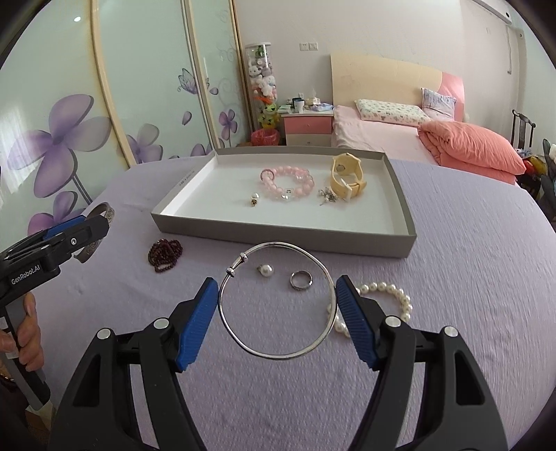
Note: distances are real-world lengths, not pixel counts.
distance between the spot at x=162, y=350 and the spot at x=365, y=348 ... 7.5 centimetres
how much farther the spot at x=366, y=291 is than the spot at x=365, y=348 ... 11.2 centimetres
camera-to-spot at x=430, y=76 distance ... 131.4 centimetres
